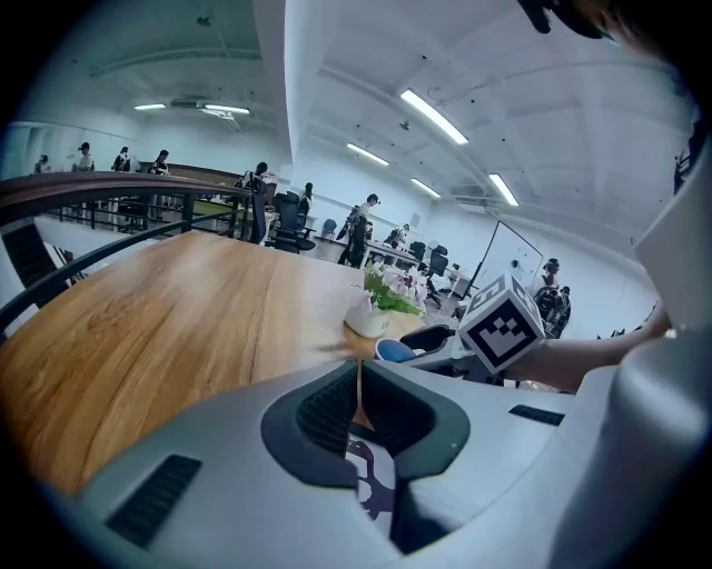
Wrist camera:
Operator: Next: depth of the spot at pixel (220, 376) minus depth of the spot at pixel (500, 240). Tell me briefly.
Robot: Estimated -1521 millimetres.
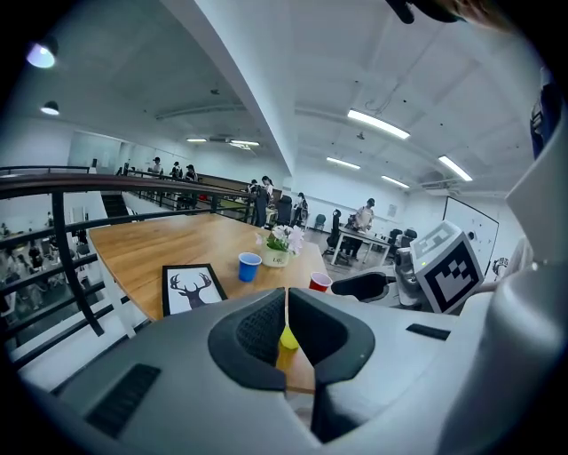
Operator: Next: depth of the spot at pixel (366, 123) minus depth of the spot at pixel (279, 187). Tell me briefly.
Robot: Estimated -3052 millimetres.
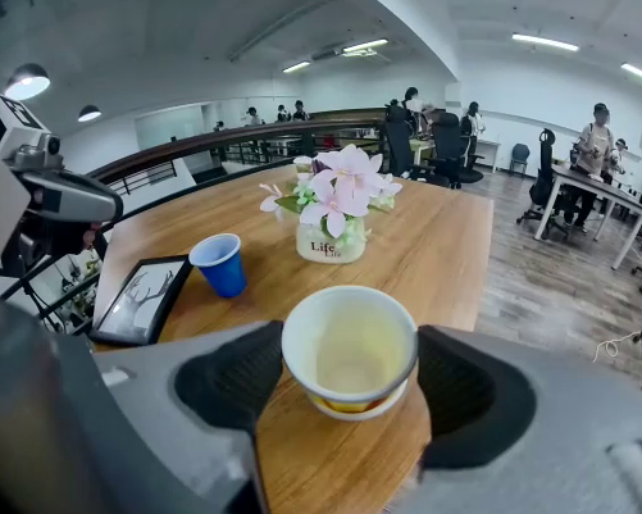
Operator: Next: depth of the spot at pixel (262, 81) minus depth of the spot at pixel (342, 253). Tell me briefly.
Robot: Estimated 4094 millimetres.
